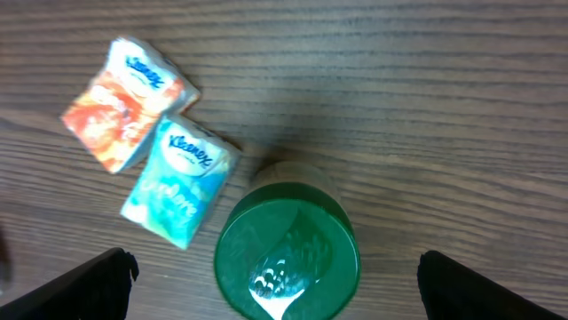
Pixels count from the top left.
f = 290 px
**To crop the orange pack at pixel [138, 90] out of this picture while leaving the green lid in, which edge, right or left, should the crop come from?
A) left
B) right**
A) left

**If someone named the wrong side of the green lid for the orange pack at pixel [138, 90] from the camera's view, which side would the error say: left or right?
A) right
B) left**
A) right

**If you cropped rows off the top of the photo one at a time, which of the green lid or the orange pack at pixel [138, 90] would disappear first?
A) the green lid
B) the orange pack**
B) the orange pack

